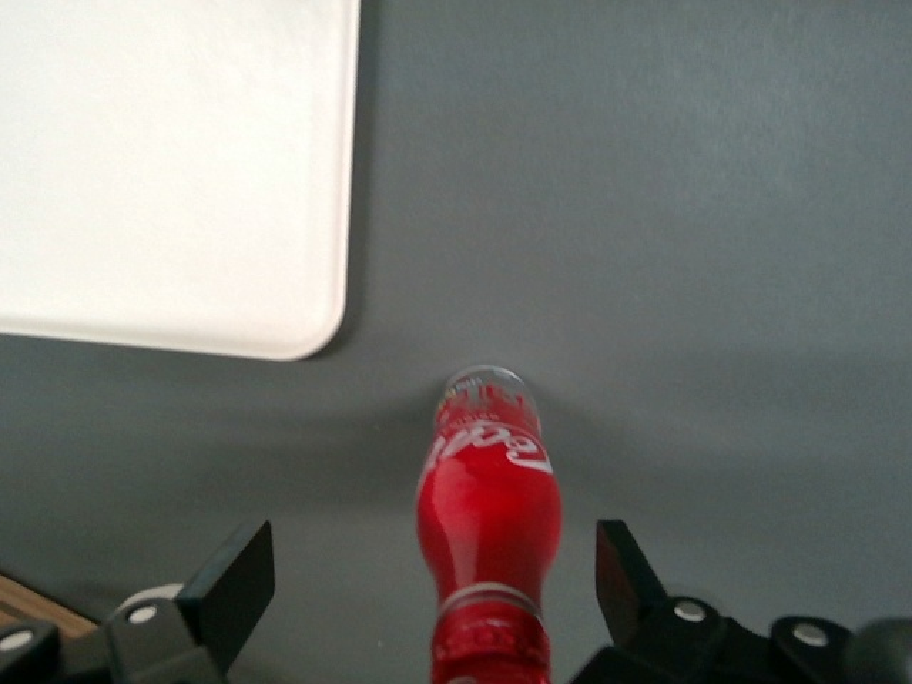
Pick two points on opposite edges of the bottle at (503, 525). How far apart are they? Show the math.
Real size ≈ 4.6 cm
Edges: (418, 525), (560, 525)
Apparent size = 560 − 418 = 142 px
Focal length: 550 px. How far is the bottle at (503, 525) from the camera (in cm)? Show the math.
Distance = focal length × real size / apparent size = 550 × 4.6 / 142 = 17.8 cm
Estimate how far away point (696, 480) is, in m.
0.307
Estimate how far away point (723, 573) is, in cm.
31.9
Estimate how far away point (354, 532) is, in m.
0.313
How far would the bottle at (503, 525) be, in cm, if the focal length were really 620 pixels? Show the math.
Distance = focal length × real size / apparent size = 620 × 4.6 / 142 = 20.1 cm
